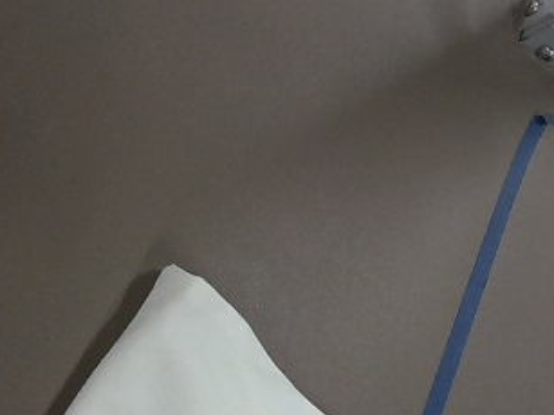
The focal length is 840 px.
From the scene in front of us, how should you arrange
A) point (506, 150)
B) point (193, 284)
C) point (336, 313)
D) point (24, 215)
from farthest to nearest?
point (506, 150) → point (336, 313) → point (193, 284) → point (24, 215)

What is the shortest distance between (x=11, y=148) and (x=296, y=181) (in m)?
0.117

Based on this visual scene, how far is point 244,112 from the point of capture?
344 millimetres

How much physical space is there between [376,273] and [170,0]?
0.142 meters

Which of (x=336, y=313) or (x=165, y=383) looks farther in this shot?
(x=336, y=313)

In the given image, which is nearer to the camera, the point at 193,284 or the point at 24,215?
the point at 24,215

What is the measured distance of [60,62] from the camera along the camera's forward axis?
1.007 ft

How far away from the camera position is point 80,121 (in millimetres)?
306

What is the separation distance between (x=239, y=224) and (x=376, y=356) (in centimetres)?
8.2

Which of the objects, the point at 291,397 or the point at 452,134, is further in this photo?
the point at 452,134

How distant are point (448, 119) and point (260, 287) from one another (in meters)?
0.140

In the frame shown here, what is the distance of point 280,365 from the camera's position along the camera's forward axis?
326 mm

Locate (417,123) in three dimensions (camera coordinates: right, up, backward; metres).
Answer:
(0.067, 0.040, -0.395)

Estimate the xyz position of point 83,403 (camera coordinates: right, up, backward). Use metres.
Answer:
(-0.064, -0.065, -0.282)

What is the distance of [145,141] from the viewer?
1.042 ft

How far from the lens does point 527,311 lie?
0.405 meters

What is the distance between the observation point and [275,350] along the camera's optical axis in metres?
0.327

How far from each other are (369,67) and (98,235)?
0.511ft

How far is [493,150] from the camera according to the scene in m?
0.419

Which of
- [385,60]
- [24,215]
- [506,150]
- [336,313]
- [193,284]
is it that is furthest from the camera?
[506,150]

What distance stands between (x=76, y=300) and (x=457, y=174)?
0.197 m

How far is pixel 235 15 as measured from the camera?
0.353m

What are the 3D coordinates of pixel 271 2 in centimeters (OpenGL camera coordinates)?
(-0.2, 8.9, -36.5)
